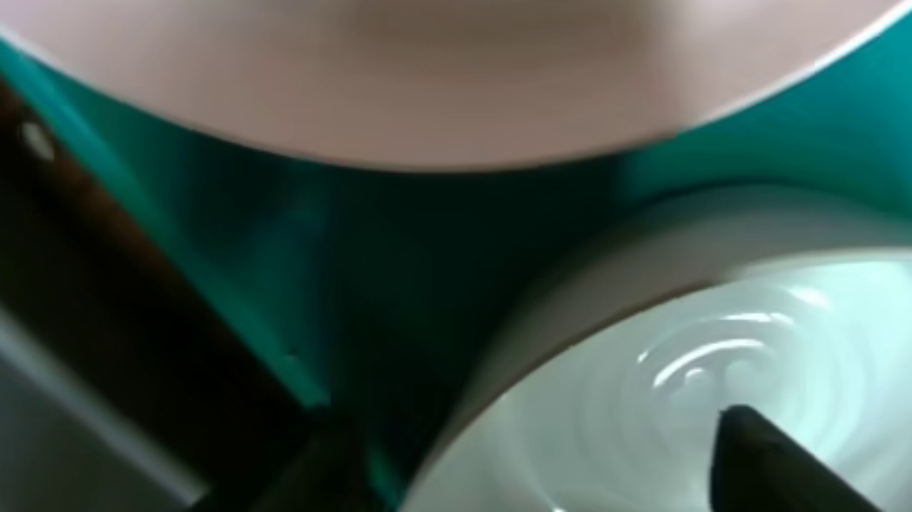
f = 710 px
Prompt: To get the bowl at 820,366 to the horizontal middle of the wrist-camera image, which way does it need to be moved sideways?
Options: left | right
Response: left

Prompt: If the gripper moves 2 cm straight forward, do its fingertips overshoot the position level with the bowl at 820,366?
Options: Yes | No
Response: No

